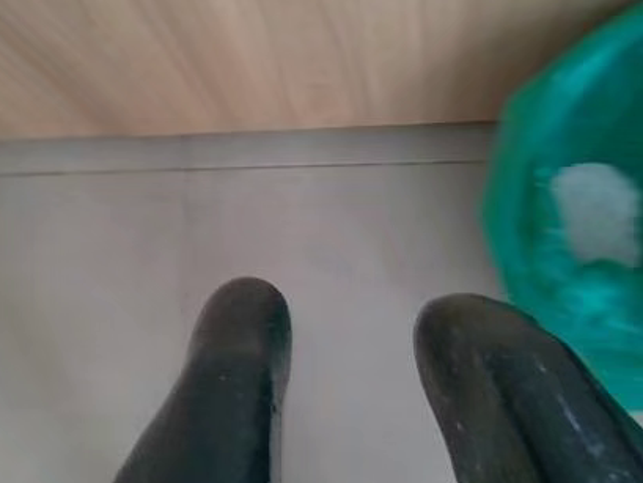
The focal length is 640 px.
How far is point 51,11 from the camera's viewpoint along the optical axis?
50.5cm

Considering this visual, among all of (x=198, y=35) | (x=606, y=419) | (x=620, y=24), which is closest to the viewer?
(x=606, y=419)

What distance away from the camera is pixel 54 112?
70.9cm

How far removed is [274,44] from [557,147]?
9.55 inches

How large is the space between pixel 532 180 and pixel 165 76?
0.346 metres

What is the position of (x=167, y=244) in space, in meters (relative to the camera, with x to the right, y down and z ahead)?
(-0.178, 0.003, 0.727)

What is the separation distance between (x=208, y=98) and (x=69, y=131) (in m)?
0.216

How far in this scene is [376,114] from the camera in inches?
26.39

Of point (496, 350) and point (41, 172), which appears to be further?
point (41, 172)

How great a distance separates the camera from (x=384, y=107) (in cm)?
65.4

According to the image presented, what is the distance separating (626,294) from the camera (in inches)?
16.01

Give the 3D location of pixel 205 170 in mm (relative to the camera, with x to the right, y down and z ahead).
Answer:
(-135, -83, 739)

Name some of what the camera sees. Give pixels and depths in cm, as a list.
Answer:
- green-lined bin [634, 199]: 56.4 cm

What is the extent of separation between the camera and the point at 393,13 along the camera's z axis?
503mm

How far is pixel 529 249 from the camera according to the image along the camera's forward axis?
18.19 inches

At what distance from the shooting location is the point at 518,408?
0.216 ft

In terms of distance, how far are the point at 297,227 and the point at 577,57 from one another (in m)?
0.339

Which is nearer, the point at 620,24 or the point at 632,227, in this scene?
the point at 620,24
